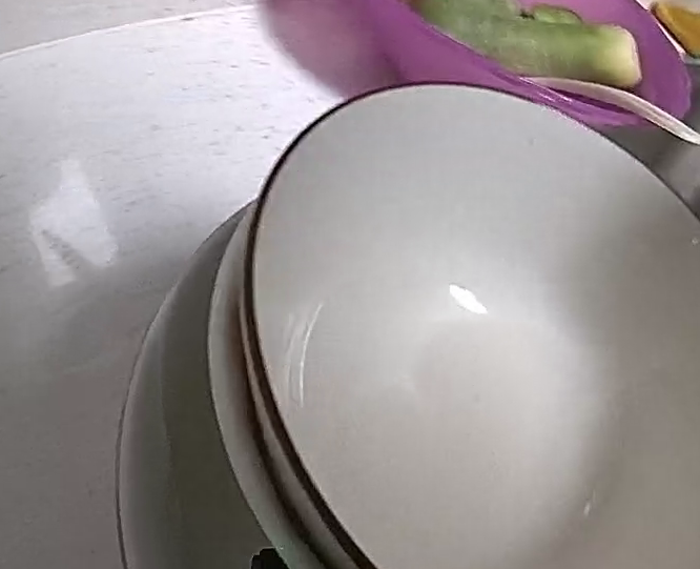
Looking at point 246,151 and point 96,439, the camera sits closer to point 96,439.
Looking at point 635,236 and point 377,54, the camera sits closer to point 635,236.
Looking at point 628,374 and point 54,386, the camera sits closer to point 628,374.
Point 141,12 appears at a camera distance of 332 millimetres.
